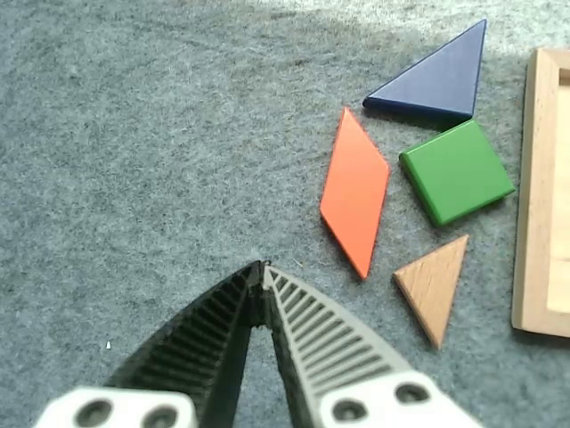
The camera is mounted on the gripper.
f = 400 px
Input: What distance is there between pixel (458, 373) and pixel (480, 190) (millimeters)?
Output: 76 mm
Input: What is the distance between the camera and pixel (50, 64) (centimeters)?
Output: 20.2 cm
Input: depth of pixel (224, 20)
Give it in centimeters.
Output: 19.9 cm
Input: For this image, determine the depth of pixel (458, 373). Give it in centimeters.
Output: 16.6 cm
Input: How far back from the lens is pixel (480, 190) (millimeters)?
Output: 168 mm
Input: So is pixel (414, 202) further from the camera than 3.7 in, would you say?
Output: Yep
